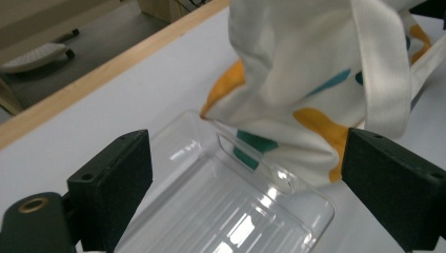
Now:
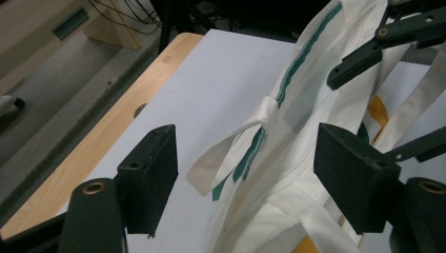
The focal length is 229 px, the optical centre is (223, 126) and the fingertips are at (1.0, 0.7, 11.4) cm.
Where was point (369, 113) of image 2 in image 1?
[410, 34]
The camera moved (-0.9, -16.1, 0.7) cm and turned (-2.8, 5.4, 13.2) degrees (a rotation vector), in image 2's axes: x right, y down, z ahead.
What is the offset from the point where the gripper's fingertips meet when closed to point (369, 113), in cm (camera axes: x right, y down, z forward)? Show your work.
Same point in image 1: (410, 34)
Lens distortion: small
Corrected for the turn = (410, 34) rotated by (2.8, -5.4, -13.2) degrees = (355, -9)
Shift in y = -9 - 113 = -122 px
Pixels from centre = -9 - 126 = -135 px
Depth = (focal length * move down - pixels from centre * move ahead) / shift = (229 * (-16.1) - (-135) * 0.7) / (-122) = (-3686.9 - (-94.5)) / (-122) = -3592.4 / (-122) = 29.4 cm
Right of the camera: about 18.9 cm
Down from the camera: about -1.7 cm
From the fingertips = (right, down, depth) - fingertips = (18.9, -1.7, 29.4) - (1.0, 0.7, 11.4) = (17.9, -2.4, 18.0) cm
Between the fingers? no
